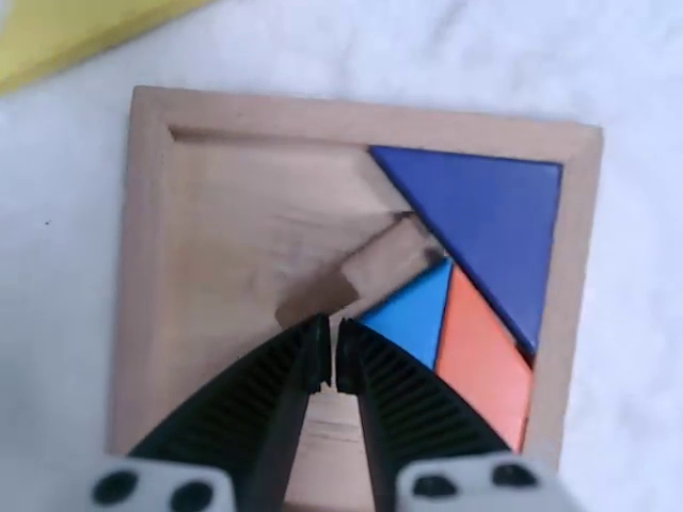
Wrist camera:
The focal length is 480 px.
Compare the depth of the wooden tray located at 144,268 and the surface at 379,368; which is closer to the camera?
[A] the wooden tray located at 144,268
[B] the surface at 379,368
B
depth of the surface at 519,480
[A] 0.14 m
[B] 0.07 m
B
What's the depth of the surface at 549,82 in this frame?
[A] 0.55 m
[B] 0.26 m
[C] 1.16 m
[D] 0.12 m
D
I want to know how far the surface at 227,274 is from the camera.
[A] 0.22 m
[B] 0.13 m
B
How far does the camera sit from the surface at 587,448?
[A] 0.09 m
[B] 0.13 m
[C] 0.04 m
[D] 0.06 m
B
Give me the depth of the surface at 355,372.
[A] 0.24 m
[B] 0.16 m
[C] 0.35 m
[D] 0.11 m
D
